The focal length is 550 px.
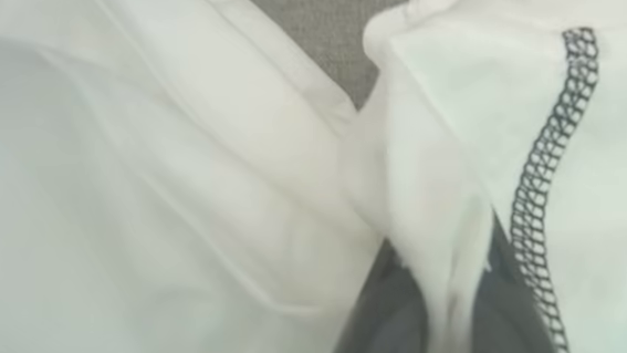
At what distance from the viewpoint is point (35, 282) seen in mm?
155

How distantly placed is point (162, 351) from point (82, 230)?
37 mm

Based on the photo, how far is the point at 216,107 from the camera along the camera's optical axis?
159mm

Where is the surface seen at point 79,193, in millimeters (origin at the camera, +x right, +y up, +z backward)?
(-60, -4, -157)

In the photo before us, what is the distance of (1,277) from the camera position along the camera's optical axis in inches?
6.12

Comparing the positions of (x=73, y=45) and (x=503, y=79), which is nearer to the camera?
(x=503, y=79)

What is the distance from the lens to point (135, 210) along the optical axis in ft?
0.503

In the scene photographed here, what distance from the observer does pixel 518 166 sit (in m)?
0.109

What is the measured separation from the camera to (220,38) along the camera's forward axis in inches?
6.42

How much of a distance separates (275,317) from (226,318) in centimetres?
1.3

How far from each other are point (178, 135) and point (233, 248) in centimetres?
3.3

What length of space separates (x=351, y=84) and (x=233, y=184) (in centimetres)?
4.9

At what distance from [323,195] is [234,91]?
0.039m

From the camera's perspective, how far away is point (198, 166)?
5.98 inches

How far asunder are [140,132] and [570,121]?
0.109 m

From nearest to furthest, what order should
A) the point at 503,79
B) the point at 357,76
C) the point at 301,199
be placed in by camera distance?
the point at 503,79, the point at 301,199, the point at 357,76

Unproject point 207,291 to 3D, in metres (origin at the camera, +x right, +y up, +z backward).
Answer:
(-0.026, -0.029, -0.149)

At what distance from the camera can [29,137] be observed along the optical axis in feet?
0.532

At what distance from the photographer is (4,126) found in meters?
0.164

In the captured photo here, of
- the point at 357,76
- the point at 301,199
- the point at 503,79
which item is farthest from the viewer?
the point at 357,76

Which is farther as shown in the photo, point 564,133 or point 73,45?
point 73,45

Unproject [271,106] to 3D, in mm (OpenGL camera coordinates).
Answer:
(-11, 20, -159)

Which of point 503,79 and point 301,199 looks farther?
point 301,199
